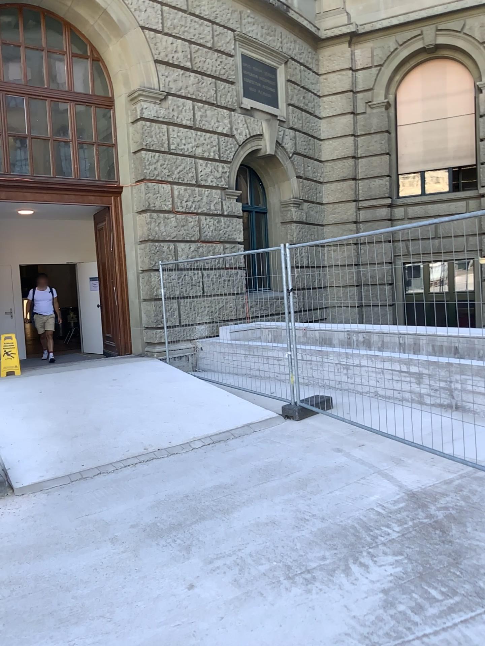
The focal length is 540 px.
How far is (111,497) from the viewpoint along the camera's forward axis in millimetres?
4227

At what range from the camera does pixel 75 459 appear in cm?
485

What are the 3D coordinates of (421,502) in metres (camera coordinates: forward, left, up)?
(3.72, -1.25, -1.29)

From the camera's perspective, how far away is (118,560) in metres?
3.27

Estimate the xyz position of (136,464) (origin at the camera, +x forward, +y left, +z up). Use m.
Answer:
(4.92, 0.96, -1.36)

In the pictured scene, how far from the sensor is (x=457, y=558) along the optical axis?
2.99m

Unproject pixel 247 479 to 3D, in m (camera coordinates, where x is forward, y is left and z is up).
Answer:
(4.38, -0.05, -1.34)

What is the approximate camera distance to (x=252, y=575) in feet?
9.77

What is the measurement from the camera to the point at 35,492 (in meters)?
4.43

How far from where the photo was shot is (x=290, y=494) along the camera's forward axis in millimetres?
4031

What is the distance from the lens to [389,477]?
13.9 ft

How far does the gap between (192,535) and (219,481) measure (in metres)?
0.87

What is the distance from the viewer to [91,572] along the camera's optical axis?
3146 millimetres

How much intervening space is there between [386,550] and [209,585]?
1042 millimetres
